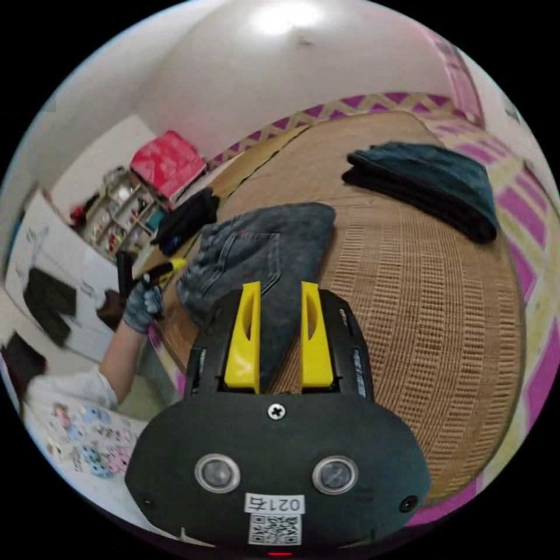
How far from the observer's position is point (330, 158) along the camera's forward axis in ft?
1.505

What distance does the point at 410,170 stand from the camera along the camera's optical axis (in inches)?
7.84

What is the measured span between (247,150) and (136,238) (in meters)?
1.934

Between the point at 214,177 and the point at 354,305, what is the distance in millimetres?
1849

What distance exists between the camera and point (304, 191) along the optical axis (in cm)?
39.5

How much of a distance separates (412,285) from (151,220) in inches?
112.82

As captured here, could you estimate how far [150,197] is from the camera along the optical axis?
1.753 meters

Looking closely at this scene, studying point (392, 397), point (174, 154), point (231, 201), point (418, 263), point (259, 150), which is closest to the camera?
point (392, 397)

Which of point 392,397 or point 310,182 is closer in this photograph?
point 392,397

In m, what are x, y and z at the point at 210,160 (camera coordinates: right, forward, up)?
(-1.034, 1.884, 1.805)

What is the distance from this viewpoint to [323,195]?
0.345 meters

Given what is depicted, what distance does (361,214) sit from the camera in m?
0.258

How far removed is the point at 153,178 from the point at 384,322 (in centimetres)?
275.0

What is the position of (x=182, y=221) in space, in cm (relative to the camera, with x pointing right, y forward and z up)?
(-40.8, 58.0, 25.7)

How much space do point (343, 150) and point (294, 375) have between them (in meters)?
0.695

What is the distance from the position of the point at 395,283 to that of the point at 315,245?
118 mm

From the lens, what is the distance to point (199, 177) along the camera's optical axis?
1941 mm

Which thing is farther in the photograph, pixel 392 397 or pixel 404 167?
pixel 404 167

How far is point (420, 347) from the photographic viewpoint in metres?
0.125

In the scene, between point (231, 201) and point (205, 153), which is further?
point (205, 153)

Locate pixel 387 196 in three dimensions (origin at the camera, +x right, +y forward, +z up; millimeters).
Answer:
(201, 251, 168)

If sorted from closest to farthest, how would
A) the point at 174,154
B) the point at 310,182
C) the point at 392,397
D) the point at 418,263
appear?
the point at 392,397 → the point at 418,263 → the point at 310,182 → the point at 174,154

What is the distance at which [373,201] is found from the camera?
262 millimetres
